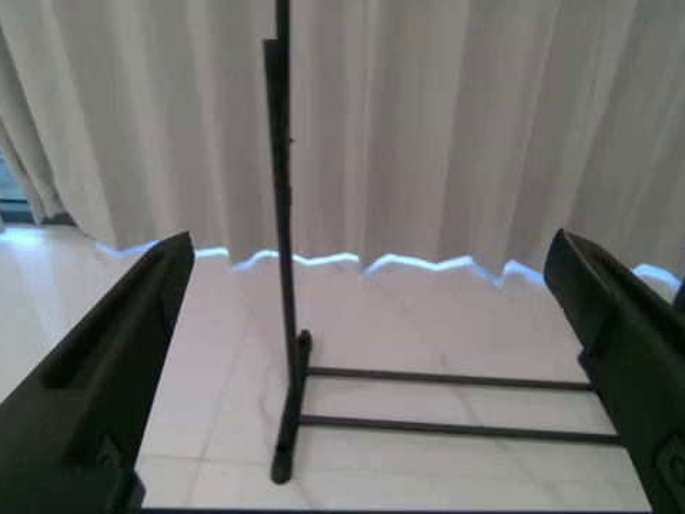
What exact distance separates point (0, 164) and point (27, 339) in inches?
28.82

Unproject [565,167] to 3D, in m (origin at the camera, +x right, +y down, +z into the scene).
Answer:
(0.646, -0.257, 1.344)

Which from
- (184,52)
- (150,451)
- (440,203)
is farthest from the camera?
(440,203)

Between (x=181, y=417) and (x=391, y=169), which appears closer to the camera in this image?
(x=181, y=417)

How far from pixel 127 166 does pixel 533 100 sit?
121.3 cm

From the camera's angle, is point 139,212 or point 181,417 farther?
point 139,212

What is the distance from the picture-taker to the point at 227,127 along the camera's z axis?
4.335 feet

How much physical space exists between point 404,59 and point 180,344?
960mm

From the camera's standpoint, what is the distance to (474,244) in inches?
59.78

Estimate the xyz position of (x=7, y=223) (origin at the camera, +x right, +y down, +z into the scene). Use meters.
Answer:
(-1.233, -0.124, 1.673)

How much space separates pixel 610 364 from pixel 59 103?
1605mm

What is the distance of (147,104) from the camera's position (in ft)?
4.374

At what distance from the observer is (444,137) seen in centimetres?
132.8

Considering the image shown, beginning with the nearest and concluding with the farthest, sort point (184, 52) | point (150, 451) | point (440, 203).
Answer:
point (150, 451), point (184, 52), point (440, 203)

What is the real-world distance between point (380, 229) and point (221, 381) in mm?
681

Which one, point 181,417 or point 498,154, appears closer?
point 181,417

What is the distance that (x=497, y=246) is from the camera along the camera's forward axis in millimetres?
1463

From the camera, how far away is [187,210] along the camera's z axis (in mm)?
1501

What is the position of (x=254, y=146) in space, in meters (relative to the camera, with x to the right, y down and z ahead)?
(-0.259, -0.329, 1.376)

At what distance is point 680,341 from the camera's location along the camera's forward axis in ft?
0.493

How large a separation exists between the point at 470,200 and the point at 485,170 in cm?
10.4

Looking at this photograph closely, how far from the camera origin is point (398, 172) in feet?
4.610

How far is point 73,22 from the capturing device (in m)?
1.219
